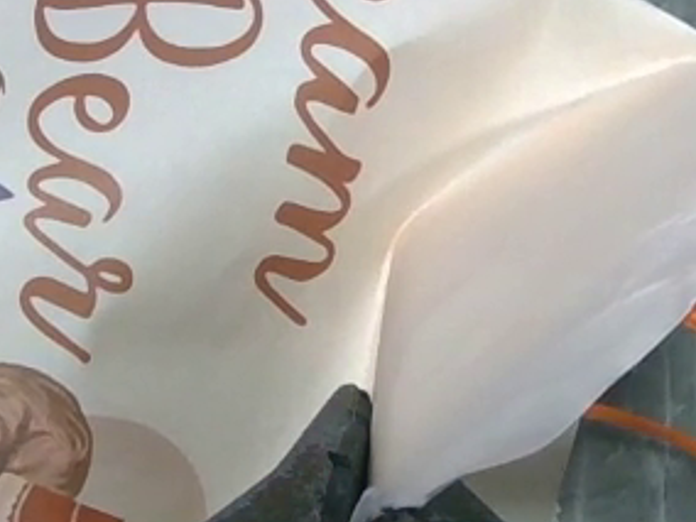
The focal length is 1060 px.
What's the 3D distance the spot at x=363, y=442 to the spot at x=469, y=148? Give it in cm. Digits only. 4.8
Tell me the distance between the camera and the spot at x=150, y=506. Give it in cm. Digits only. 15.9
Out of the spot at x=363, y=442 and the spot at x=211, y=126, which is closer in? spot at x=363, y=442
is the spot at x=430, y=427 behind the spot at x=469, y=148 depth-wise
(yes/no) No
